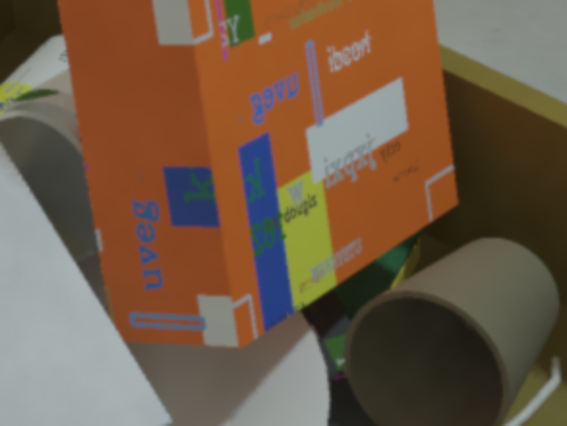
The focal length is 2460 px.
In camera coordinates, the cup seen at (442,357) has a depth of one hundred eight centimetres.
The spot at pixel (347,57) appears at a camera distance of one hundred four centimetres.
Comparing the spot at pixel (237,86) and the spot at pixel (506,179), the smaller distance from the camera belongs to the spot at pixel (237,86).
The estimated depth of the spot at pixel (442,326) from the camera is one hundred nine centimetres.
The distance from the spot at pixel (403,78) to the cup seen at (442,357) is twelve centimetres.
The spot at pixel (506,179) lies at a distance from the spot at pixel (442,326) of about ten centimetres.
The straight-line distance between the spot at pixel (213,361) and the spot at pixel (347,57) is fourteen centimetres.
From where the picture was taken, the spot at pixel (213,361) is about one hundred six centimetres away.
